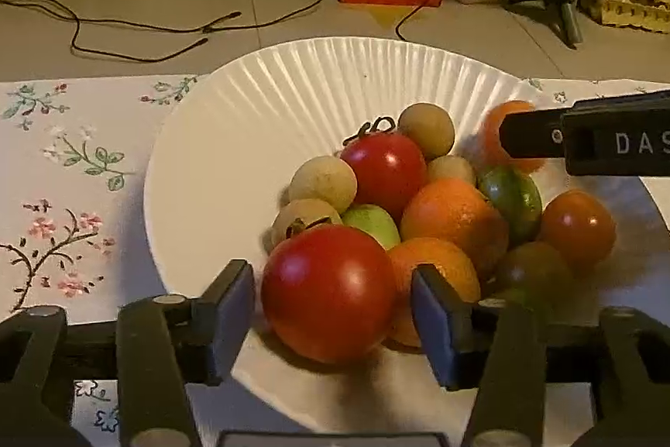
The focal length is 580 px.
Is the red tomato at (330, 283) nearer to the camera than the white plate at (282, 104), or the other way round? red tomato
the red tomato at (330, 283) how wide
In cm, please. 3.8
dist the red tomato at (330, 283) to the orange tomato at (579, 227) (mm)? 108
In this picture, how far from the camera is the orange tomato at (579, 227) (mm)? 203
